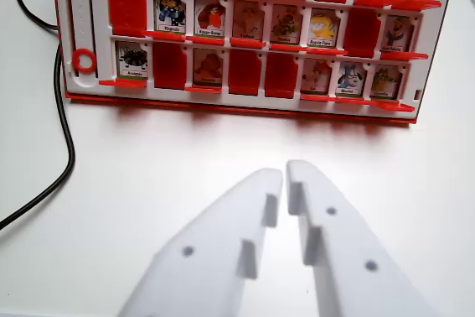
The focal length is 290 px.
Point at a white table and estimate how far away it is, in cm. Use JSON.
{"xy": [419, 201], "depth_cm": 23.7}
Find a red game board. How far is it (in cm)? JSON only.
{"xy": [251, 25], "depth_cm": 24.0}
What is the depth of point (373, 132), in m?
0.27
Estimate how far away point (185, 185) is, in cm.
22.8
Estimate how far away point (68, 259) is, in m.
0.20
